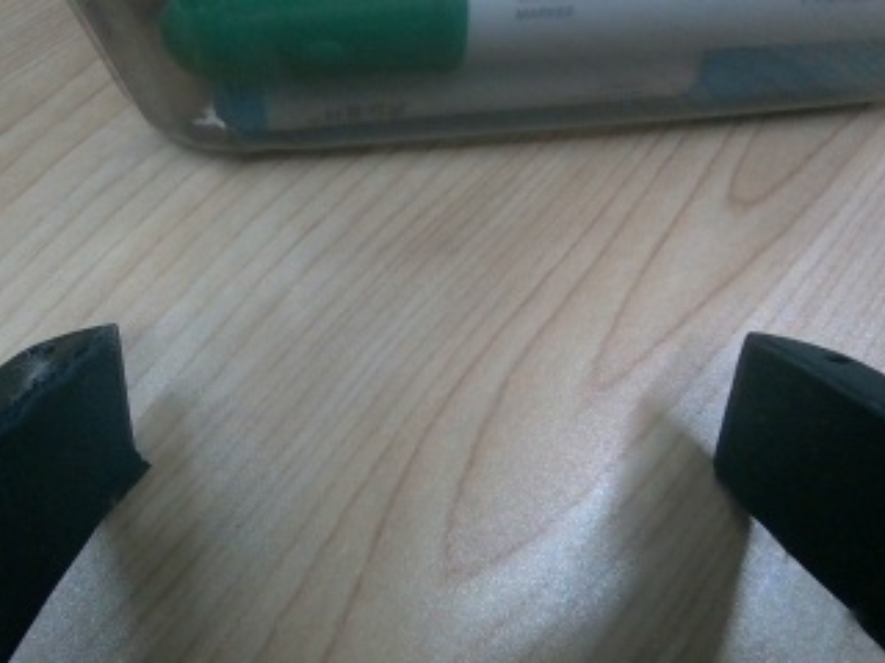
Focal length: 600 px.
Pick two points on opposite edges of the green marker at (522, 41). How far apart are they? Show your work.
Physical size: about 12.9 cm
Opposite edges: (164, 41), (878, 41)
Apparent size = 878 - 164 = 714 px
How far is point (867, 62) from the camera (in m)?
0.116
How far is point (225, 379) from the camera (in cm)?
10.4
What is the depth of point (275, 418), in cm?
10.2
